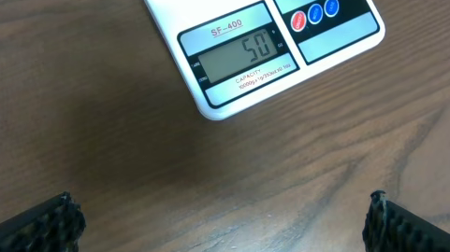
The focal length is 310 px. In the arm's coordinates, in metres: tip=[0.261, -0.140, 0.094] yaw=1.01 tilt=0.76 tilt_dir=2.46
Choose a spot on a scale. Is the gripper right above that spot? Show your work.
Scale: pixel (264, 11)
Spot straight below the gripper: (207, 210)
Error right in the image: about 0.036 m
Error up in the image: about 0.131 m
Image right, in the arm's axes = (cos(yaw), sin(yaw)) = (cos(1.01), sin(1.01)) = (0.532, 0.847)
Image up, in the arm's axes = (-sin(yaw), cos(yaw)) = (-0.847, 0.532)
Move = error right * image right + error up * image up = 0.036 * (0.532, 0.847) + 0.131 * (-0.847, 0.532) = (-0.092, 0.100) m
Target = tip + move = (0.261, -0.140) + (-0.092, 0.100) = (0.169, -0.040) m
Length of the move = sqrt((-0.092)^2 + 0.100^2) = 0.136 m
Lined up (within 0.02 m)? 0.136 >= 0.02, so no
